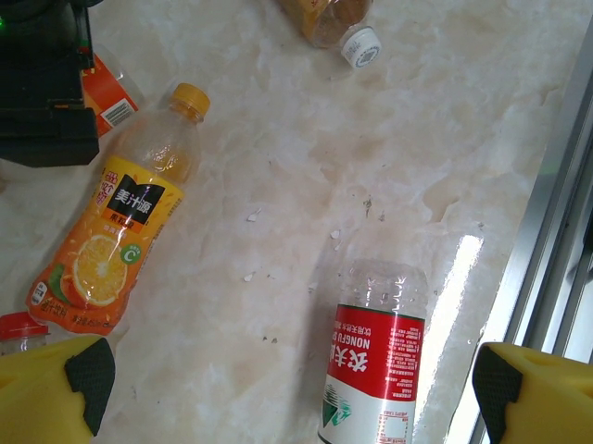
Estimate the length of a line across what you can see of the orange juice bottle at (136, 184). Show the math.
True size ≈ 19.9 cm
Edges: (63, 327), (188, 84)
Apparent size = sqrt((188 - 63)^2 + (327 - 84)^2) = 273 px
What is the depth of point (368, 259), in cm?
30.9
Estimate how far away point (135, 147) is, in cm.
27.1
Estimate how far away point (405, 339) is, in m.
0.236
